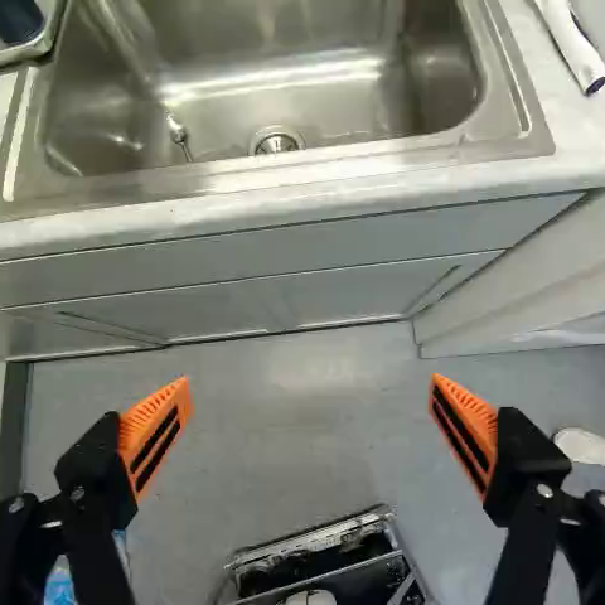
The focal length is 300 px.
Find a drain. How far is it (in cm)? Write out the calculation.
Location: (275, 139)
Endpoints: (251, 143), (299, 136)
Span in the image = sqrt((299 - 251)^2 + (143 - 136)^2) = 49 px
Actual span: about 9.7 cm
Depth = focal length * actual span / span in the image = 300 * 9.7 / 49 = 59.4 cm
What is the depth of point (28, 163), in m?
0.35
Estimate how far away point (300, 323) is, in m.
1.02
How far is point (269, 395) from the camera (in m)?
1.15
